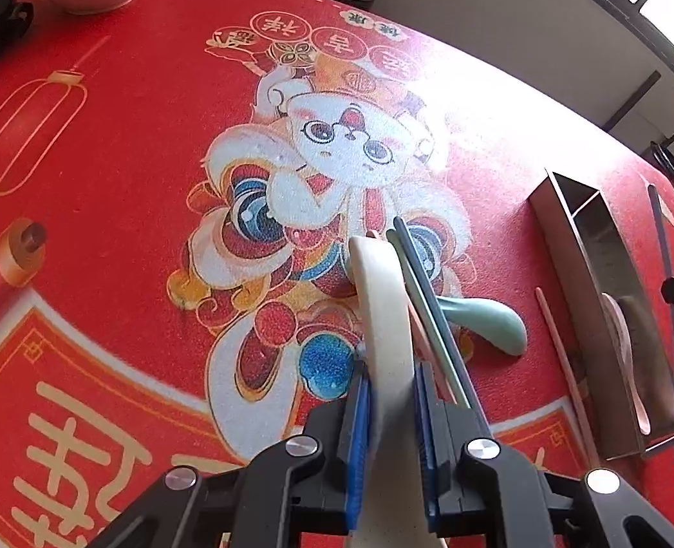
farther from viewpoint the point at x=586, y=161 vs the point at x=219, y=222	the point at x=586, y=161
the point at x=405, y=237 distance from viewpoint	25.9 cm
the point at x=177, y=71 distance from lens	30.4 cm
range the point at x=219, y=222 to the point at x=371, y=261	14.6 cm
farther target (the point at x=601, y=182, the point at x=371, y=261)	the point at x=601, y=182
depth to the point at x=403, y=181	31.6 cm
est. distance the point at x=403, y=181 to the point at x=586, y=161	35.9 cm
